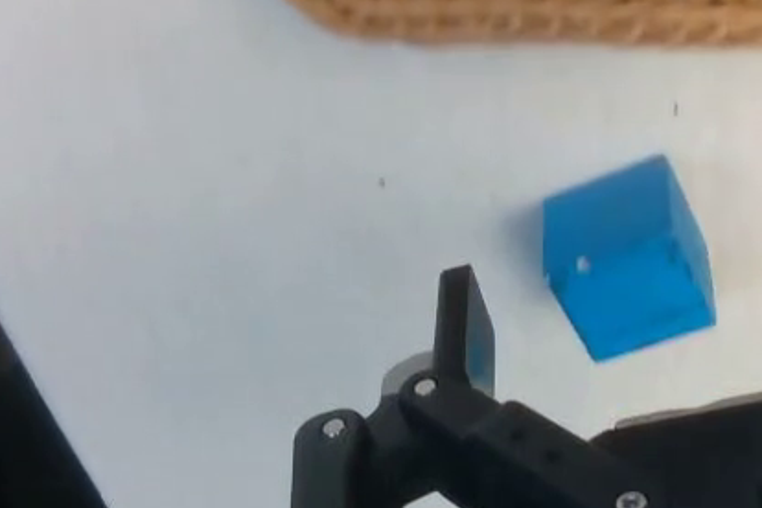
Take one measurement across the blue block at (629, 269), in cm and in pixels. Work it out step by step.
Physical span ≈ 6.5 cm
Edges: (596, 181), (656, 341)
Span in the image = sqrt((656 - 596)^2 + (341 - 181)^2) = 171 px
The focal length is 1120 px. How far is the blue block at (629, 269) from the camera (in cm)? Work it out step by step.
Depth = focal length * physical span / span in the image = 1120 * 6.5 / 171 = 42.6 cm
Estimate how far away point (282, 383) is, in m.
0.511
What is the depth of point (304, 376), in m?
0.507
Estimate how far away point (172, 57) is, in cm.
39.8
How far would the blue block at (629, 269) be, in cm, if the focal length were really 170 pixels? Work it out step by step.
Depth = focal length * physical span / span in the image = 170 * 6.5 / 171 = 6.5 cm
